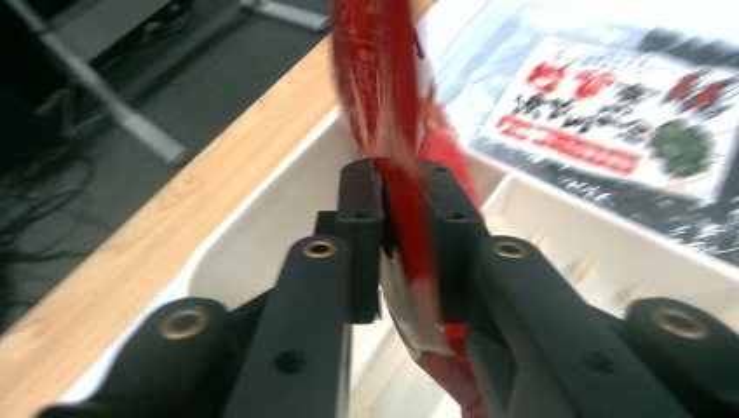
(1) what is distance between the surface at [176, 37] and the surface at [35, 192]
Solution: 84.9 cm
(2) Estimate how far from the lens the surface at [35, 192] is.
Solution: 129.3 cm
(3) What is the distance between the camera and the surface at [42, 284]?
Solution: 108.7 cm
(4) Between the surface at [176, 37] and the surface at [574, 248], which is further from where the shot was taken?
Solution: The surface at [176, 37]
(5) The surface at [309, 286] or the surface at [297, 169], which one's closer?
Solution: The surface at [309, 286]
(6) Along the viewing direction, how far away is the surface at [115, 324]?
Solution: 25.9 cm
